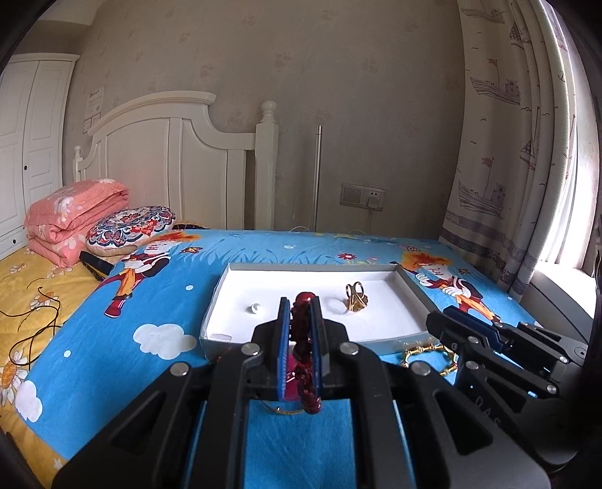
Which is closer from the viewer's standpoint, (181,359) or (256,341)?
(256,341)

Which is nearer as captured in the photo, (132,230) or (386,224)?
(132,230)

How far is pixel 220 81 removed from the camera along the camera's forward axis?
31.08 inches

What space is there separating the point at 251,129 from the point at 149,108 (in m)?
0.568

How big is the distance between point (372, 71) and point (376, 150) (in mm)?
346

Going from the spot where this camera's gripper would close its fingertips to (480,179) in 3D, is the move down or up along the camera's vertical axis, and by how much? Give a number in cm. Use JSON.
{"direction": "up", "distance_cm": 23.0}

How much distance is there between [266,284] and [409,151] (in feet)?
2.580

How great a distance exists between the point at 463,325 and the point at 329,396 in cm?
10.8

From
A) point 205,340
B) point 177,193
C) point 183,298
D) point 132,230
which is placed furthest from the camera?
point 177,193

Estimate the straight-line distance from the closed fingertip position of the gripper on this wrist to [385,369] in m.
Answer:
0.068

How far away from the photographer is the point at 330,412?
0.171 m

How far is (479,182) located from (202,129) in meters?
1.033

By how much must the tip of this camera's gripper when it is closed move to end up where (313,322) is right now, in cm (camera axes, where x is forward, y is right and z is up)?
(-3.2, 0.6, 0.2)

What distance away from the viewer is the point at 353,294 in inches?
11.85

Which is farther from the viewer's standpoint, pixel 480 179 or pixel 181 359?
pixel 480 179

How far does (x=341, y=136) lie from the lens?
0.816 m

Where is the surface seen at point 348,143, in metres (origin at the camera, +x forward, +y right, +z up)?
(0.821, 0.186, 0.402)

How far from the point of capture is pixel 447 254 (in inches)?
21.60

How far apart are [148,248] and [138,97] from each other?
0.944 metres

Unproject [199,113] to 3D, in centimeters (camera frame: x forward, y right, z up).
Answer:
(80.4, -42.7, 57.4)

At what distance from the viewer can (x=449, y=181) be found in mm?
797

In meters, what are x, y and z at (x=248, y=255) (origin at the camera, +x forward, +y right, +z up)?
(0.460, -0.105, -0.016)

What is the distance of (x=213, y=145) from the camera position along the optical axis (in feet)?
2.774

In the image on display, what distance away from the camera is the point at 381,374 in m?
0.064

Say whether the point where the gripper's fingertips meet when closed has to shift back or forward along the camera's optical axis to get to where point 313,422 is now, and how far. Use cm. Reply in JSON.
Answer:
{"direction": "forward", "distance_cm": 3.0}

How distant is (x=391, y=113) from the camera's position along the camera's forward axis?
2.460ft

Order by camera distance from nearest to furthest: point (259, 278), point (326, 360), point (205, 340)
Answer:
point (326, 360) → point (205, 340) → point (259, 278)
